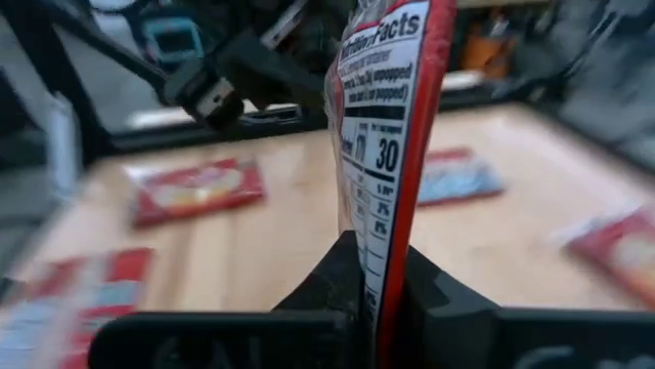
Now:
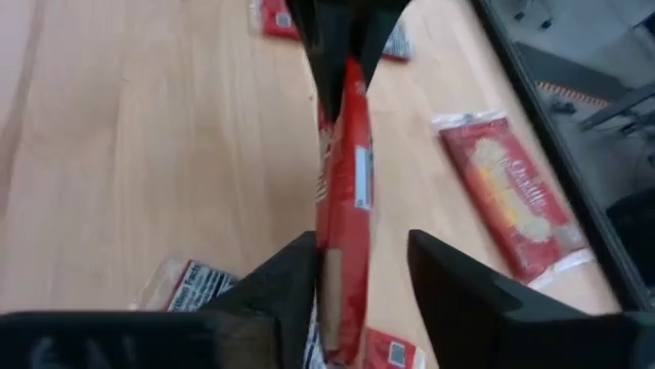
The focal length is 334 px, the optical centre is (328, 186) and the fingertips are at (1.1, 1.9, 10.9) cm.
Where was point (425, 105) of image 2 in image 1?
[537, 225]
